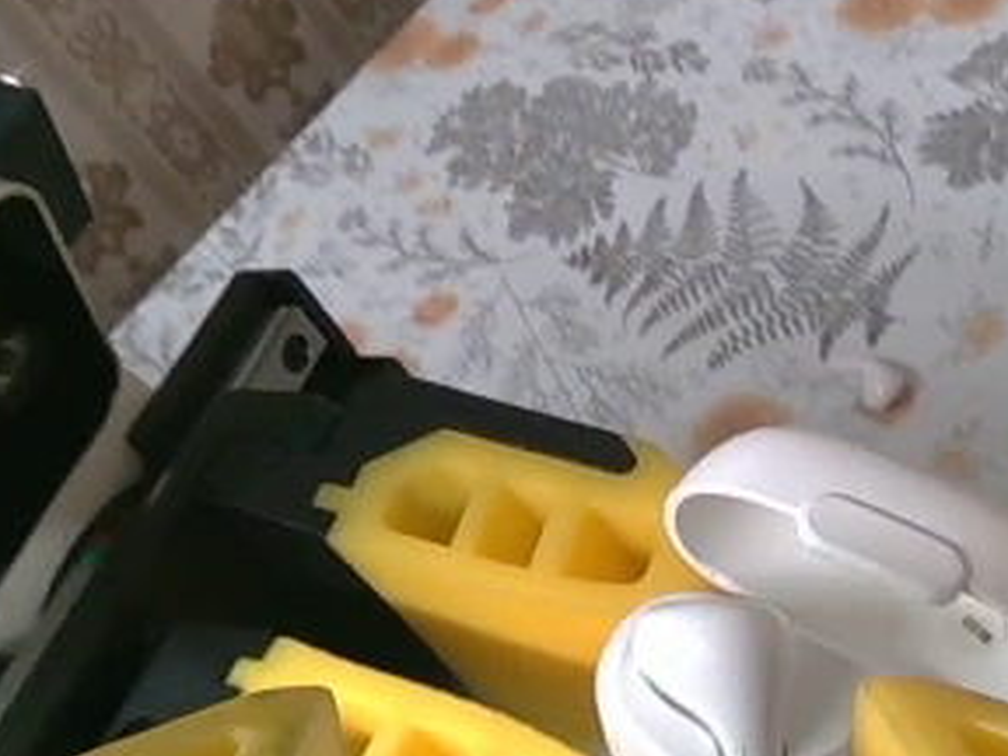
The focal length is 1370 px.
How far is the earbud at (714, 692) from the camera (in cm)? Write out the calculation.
True size ≈ 1.3 cm
Edges: (647, 690), (777, 694)
Size in the image = sqrt((777 - 647)^2 + (694 - 690)^2) = 130 px
Distance = focal length * true size / size in the image = 1370 * 1.3 / 130 = 13.7 cm
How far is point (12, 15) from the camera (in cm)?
71.5
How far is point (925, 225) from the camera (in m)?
0.546
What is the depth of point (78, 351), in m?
0.152
